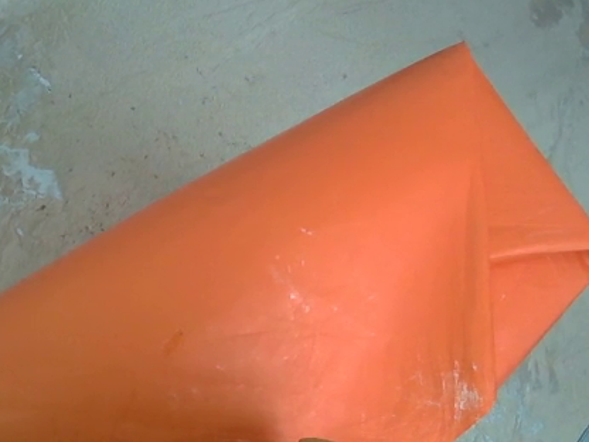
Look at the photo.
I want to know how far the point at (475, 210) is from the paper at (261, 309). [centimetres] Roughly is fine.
approximately 6 cm

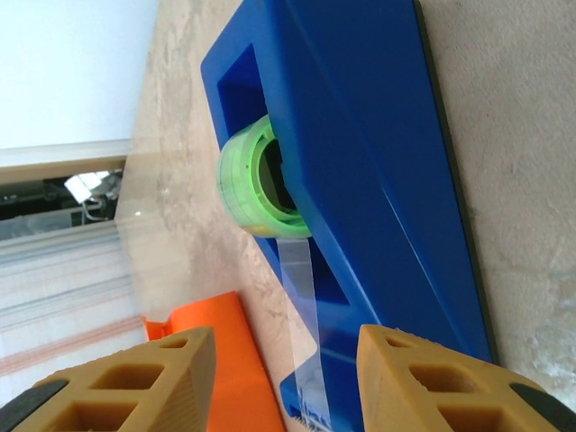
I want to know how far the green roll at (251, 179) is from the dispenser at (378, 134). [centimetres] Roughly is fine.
approximately 4 cm

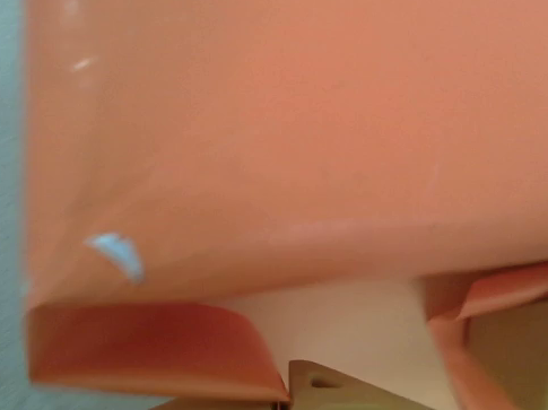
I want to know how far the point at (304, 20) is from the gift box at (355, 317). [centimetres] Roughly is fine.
approximately 10 cm

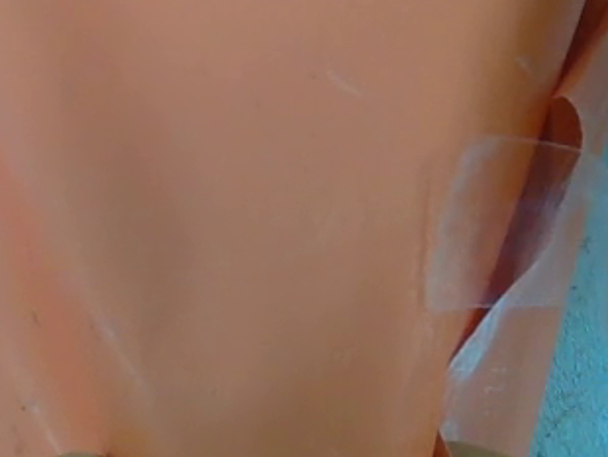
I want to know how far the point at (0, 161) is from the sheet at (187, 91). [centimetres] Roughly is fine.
approximately 3 cm

